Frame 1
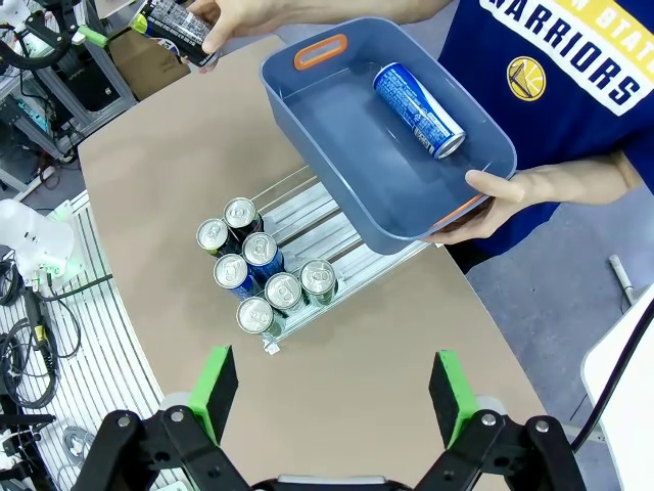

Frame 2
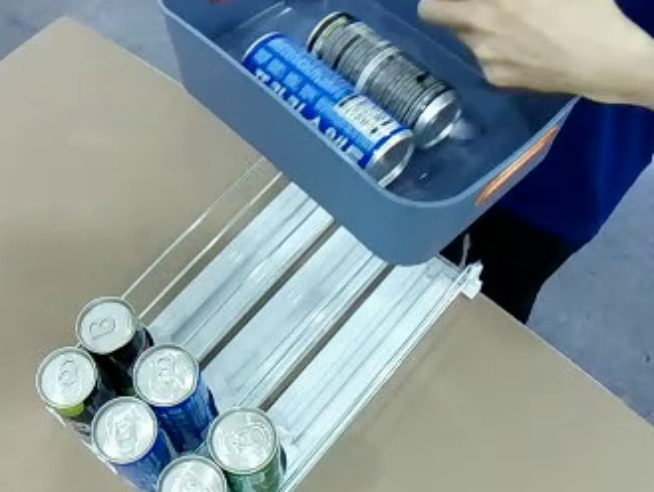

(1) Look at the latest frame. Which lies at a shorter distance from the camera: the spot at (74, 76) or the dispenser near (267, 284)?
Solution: dispenser near (267, 284)
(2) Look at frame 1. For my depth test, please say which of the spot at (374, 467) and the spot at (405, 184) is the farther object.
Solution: spot at (374, 467)
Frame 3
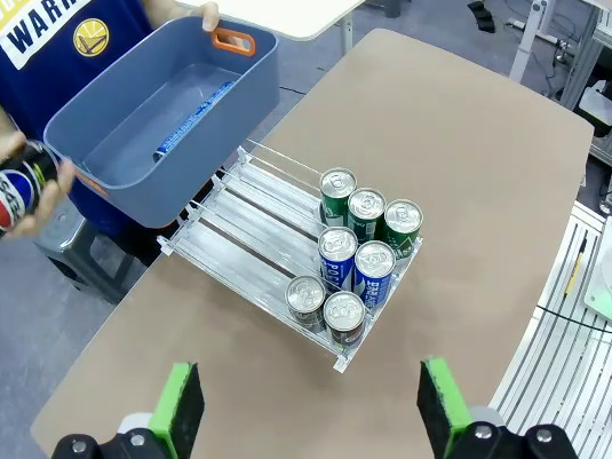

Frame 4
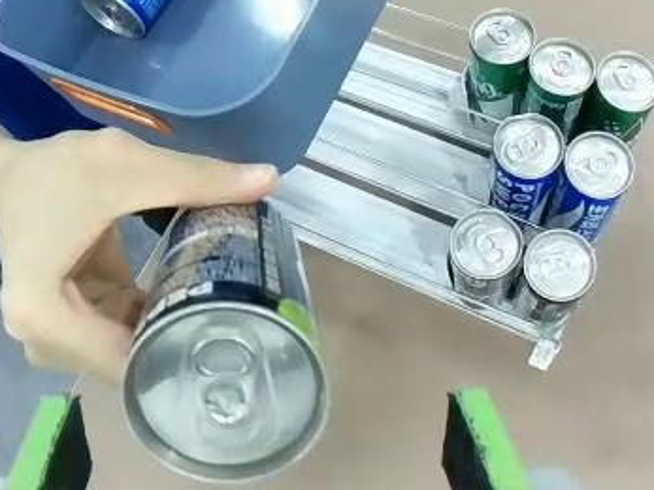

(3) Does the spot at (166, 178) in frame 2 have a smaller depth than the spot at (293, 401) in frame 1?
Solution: no
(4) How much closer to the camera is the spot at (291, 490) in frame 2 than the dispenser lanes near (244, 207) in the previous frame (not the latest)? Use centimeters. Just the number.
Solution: 10.7
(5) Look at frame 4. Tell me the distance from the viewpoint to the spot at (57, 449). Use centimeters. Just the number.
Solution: 12.0
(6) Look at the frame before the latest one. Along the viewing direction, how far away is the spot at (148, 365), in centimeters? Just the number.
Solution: 61.4
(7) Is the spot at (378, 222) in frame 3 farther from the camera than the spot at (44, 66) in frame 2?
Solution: no
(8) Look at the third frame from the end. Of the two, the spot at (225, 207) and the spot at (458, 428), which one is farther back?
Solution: spot at (225, 207)
